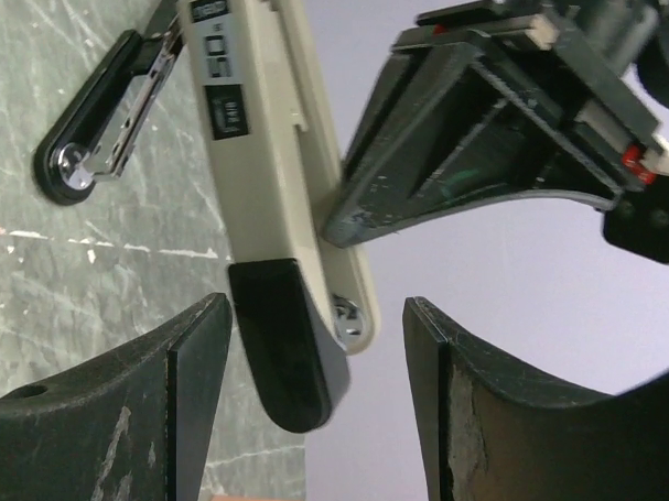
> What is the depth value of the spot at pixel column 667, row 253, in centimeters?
about 21.5 cm
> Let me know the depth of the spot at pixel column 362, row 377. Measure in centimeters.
about 71.8 cm
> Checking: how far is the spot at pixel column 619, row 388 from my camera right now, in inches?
about 25.0 in
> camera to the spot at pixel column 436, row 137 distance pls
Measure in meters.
about 0.173 m
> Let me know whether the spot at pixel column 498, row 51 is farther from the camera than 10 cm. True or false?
true
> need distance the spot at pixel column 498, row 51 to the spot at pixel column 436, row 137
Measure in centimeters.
about 3.4 cm
